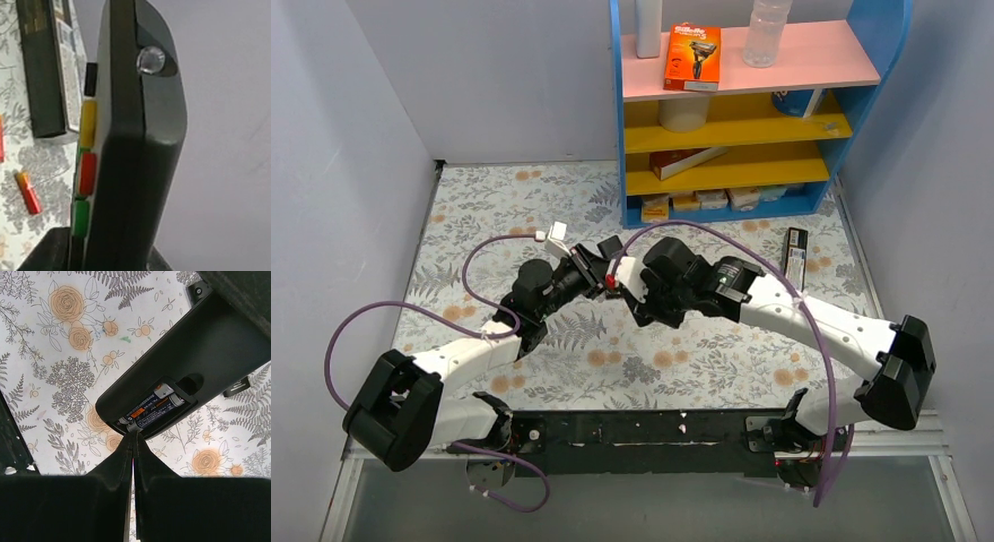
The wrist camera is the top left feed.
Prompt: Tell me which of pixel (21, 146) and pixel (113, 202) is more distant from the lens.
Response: Pixel (21, 146)

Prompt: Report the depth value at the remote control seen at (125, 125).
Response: 2.9 in

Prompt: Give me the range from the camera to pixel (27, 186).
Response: 18.9 in

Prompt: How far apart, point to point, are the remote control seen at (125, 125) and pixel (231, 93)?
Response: 26.1 in

